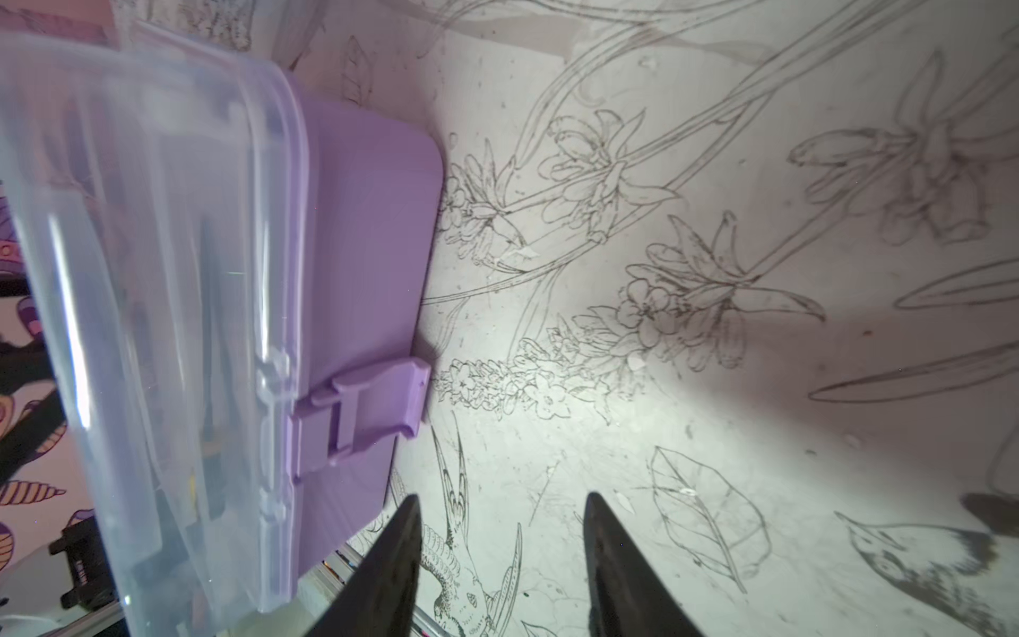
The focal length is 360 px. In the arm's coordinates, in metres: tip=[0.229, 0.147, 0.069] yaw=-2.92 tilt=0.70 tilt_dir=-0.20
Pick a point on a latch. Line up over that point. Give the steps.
Latch: at (374, 407)
Going straight down, the gripper lands at: (599, 421)
Offset right in the picture: about -0.104 m
Offset up in the picture: about -0.011 m, after correcting for the viewing angle (in raw pixels, the point is above the landing spot)
Picture right, in the arm's axes = (cos(yaw), sin(yaw)) = (cos(-2.92), sin(-2.92)) = (-0.976, -0.220)
Picture up, in the arm's axes = (-sin(yaw), cos(yaw)) = (0.220, -0.976)
Move = offset right * picture right + offset up * picture up = -0.104 * (-0.976, -0.220) + (-0.011) * (0.220, -0.976) = (0.099, 0.034) m
Target = tip + move = (0.229, 0.147) + (0.099, 0.034) = (0.328, 0.181) m
Length of the move = sqrt(0.099^2 + 0.034^2) = 0.105 m
Lined up already (within 0.02 m)? 0.105 >= 0.02, so no
